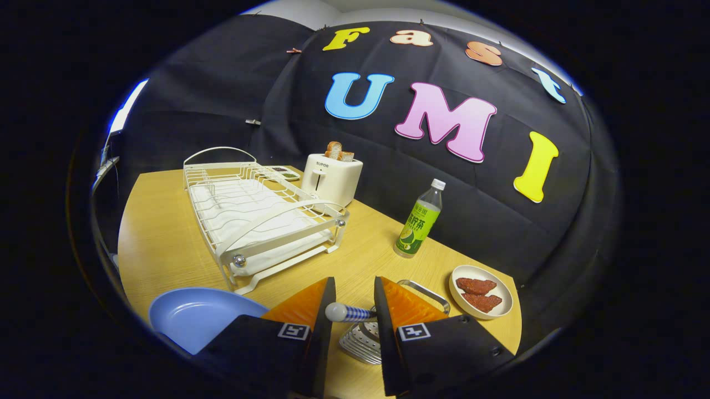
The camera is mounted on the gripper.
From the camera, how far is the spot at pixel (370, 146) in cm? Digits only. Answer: 68.3
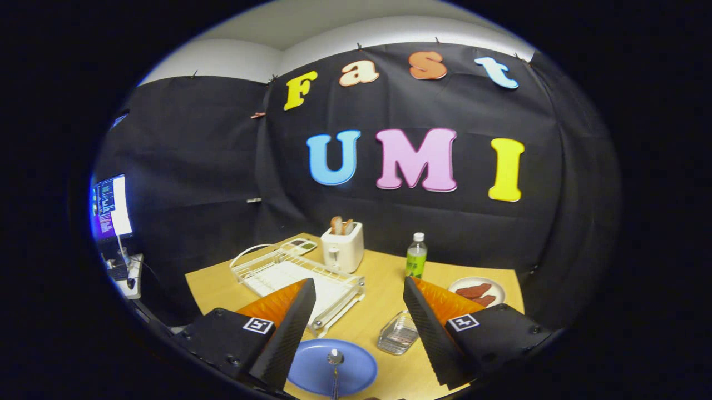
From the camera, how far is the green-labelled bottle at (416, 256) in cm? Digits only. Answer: 50.3
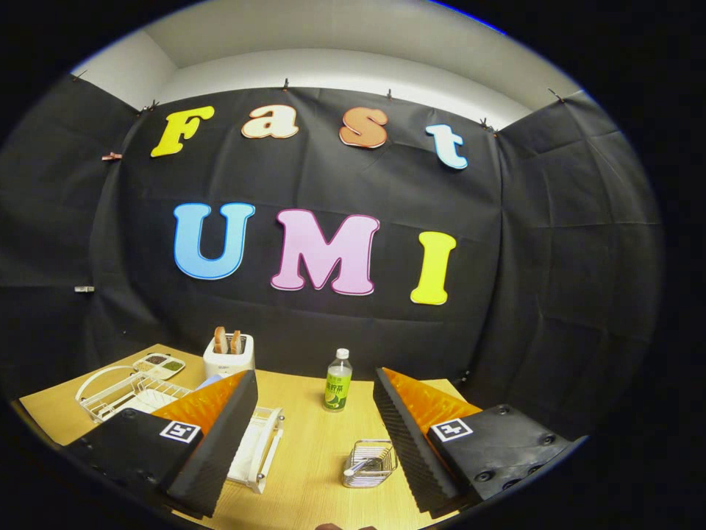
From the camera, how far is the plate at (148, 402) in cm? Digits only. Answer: 32.1
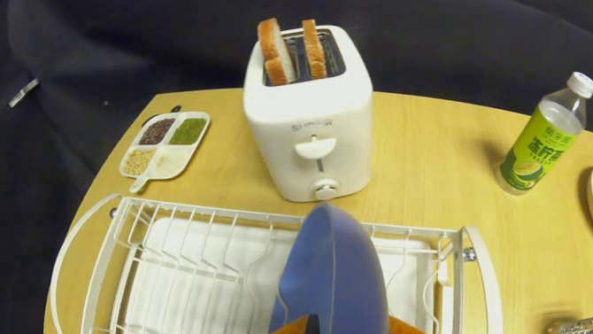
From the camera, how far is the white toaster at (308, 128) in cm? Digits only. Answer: 24.5
